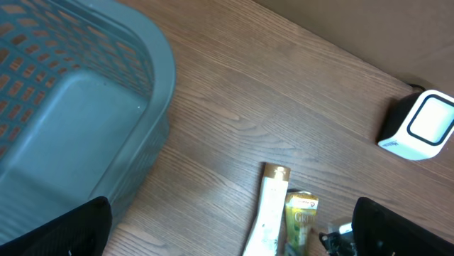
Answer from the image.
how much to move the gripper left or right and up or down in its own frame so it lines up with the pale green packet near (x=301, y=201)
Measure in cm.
right: 13.5 centimetres, then down: 23.3 centimetres
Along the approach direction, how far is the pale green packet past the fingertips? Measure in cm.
25.1 centimetres
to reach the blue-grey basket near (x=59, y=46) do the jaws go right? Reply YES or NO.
NO
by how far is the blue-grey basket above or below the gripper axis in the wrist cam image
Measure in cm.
up: 3.0 centimetres
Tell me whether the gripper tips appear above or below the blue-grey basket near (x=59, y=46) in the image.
below
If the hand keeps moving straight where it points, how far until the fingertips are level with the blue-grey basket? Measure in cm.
31.7 centimetres
